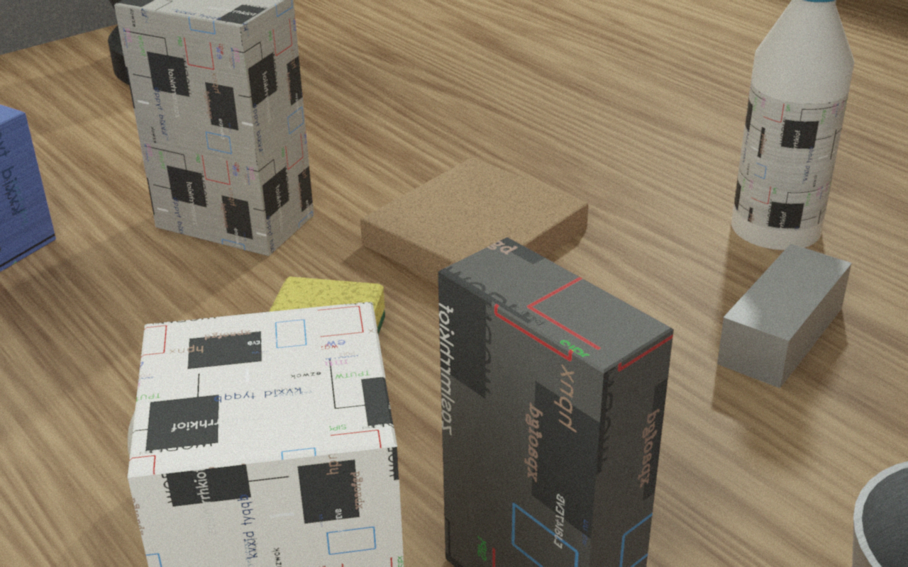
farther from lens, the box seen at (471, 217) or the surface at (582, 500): The box seen at (471, 217)
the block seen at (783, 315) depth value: 65.1 cm
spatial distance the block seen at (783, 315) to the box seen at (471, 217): 22.0 cm
